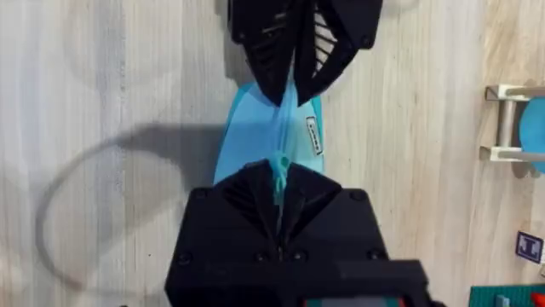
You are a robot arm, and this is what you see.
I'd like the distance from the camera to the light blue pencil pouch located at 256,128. Maybe 24.1 centimeters.
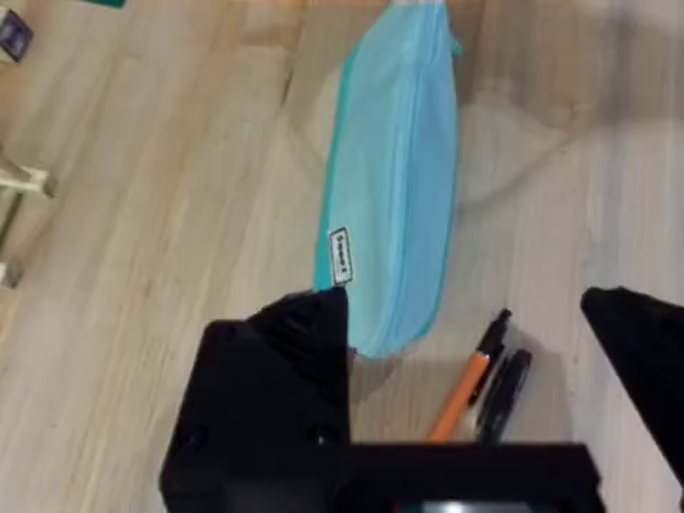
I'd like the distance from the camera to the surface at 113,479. Maybe 31.7 centimeters.
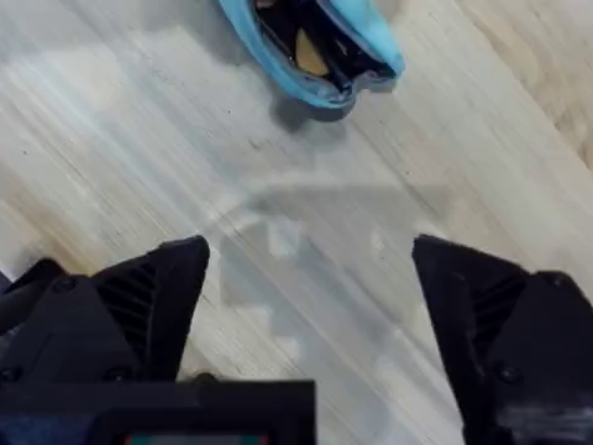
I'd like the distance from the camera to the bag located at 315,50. Maybe 35.6 centimeters.
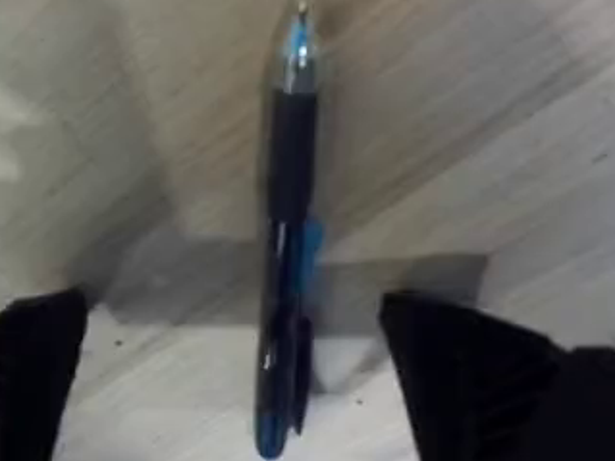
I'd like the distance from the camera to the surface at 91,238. Maybe 18.8 centimeters.
